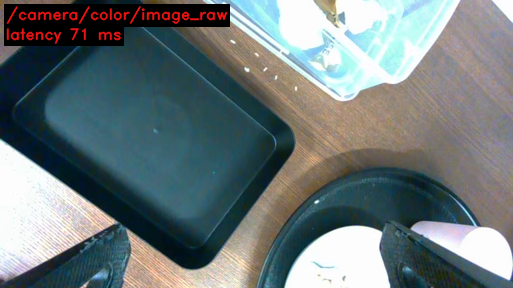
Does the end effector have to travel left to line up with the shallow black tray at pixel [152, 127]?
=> Yes
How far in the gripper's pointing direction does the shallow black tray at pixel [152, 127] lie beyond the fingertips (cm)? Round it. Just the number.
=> 21
